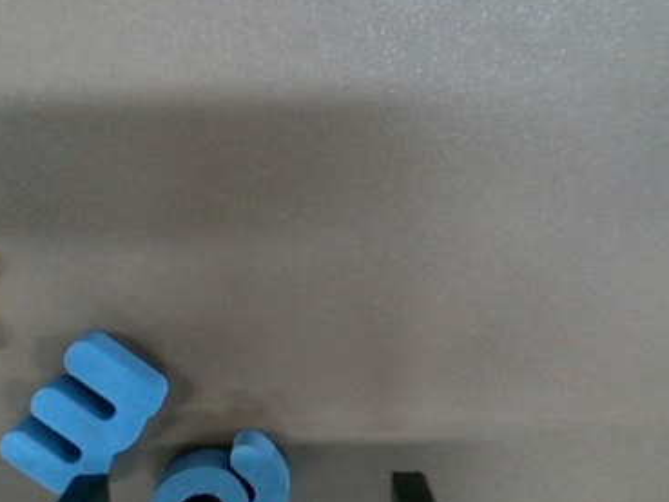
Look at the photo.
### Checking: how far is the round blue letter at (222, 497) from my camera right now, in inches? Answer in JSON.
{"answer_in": 6.2}

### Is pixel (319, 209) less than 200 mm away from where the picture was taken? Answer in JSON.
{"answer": true}

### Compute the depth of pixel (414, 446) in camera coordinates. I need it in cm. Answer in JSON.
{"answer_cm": 16.4}

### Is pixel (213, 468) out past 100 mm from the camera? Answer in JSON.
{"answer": true}

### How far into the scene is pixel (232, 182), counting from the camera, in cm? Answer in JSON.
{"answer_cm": 14.8}

